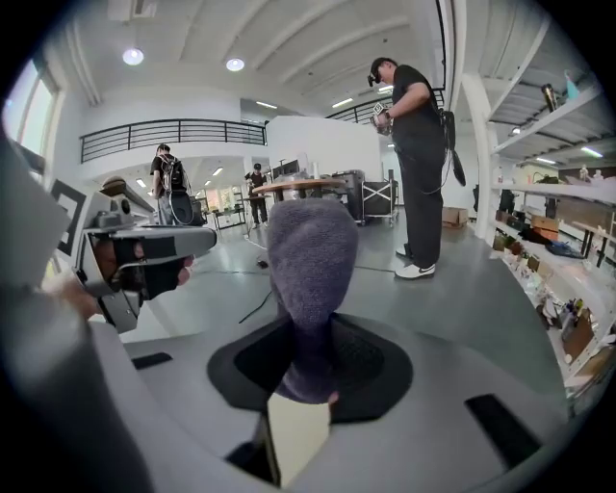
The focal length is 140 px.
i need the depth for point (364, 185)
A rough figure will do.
2.3 meters
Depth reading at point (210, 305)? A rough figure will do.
0.9 meters
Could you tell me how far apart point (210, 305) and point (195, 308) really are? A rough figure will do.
0.1 meters
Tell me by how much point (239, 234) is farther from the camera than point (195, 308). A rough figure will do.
2.3 meters
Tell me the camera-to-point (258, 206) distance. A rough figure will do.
3.5 meters
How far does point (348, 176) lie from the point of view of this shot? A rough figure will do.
2.5 meters
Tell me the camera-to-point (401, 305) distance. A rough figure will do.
0.7 meters
